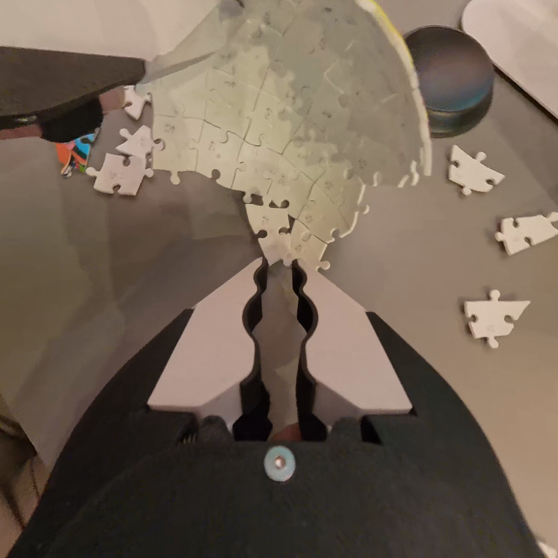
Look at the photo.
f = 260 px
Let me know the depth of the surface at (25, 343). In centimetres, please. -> around 15.3 cm
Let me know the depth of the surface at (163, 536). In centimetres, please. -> around 3.9 cm
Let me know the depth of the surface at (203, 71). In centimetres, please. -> around 13.0 cm
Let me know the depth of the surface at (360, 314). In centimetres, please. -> around 9.3 cm
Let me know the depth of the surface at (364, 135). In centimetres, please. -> around 13.1 cm
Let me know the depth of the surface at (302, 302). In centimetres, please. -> around 10.4 cm
